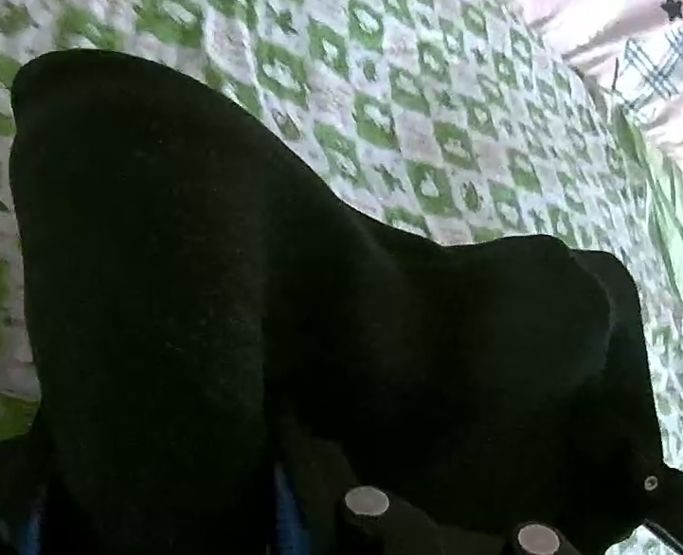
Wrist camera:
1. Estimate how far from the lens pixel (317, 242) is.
14.8 cm.
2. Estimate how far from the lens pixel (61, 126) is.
11.2 cm.
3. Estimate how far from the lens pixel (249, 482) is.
9.8 cm.
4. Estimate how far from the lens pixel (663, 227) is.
70.4 cm.
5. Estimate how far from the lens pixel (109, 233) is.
10.4 cm.
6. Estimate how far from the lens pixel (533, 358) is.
17.8 cm.
